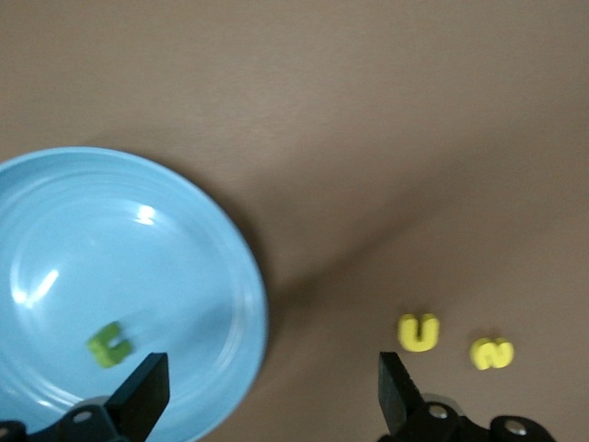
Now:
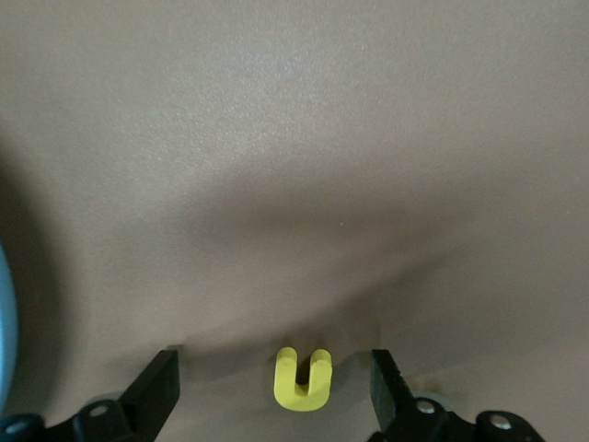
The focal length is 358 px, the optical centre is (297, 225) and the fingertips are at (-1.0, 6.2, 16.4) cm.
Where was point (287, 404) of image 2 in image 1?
[411, 348]
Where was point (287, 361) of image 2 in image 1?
[410, 321]
